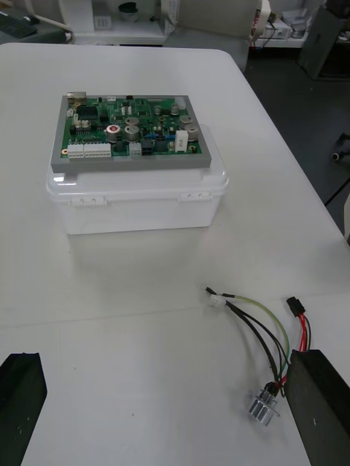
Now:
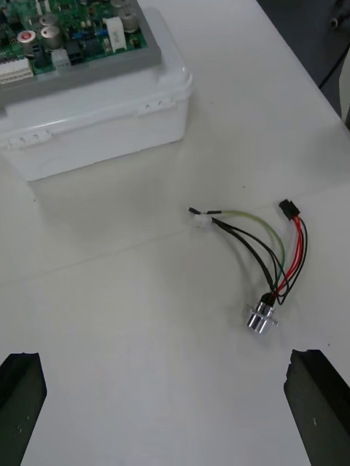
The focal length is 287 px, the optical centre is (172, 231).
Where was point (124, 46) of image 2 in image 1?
[184, 150]
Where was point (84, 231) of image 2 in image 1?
[108, 289]
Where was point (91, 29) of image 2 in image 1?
[160, 133]
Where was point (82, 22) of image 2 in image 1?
[154, 127]
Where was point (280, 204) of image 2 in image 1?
[287, 300]
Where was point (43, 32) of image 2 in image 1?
[126, 128]
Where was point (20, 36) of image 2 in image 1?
[109, 128]
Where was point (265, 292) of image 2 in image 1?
[270, 381]
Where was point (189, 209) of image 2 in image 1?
[206, 288]
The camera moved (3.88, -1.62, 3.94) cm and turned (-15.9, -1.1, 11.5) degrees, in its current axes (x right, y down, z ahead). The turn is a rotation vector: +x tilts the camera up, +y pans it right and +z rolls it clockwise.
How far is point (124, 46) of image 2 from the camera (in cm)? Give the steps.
Same point in image 1: (184, 150)
Lens distortion: too large to triangulate
Depth ≈ 27.8 cm
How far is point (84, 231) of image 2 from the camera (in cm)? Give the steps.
Same point in image 1: (108, 289)
Lens distortion: small
Corrected for the turn = (108, 289) rotated by (15.9, 1.1, -11.5) degrees = (120, 220)
Shift in x = 120 - 84 = 36 px
Pixels from centre = 120 - 172 = -52 px
Depth = (focal length * move right - pixels from centre * move ahead) / shift = (287 * 3.88 - (-52) * 3.94) / 36 = (1113.56 - (-204.88)) / 36 = 1318.44 / 36 = 36.6 cm
